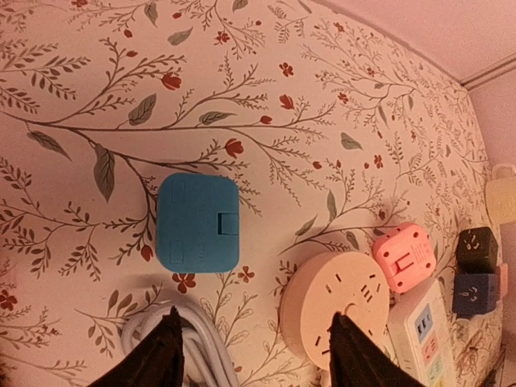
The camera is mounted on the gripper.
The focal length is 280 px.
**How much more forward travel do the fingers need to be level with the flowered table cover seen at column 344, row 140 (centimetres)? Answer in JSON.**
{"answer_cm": 20.3}

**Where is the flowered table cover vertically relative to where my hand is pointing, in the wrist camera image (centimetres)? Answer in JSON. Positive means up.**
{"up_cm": 1.7}

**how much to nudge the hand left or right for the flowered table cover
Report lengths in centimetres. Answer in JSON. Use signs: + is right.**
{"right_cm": 9.0}

